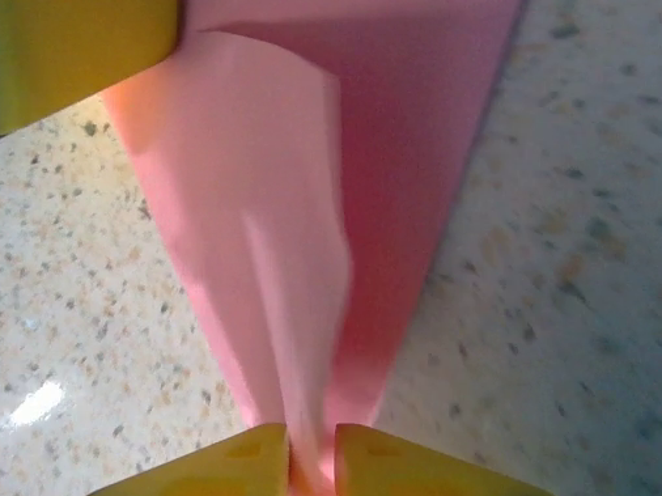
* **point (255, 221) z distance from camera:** 10 centimeters.
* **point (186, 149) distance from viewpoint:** 10 centimeters.
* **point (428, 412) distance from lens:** 9 centimeters.
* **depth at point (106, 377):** 13 centimeters.
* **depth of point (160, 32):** 9 centimeters.
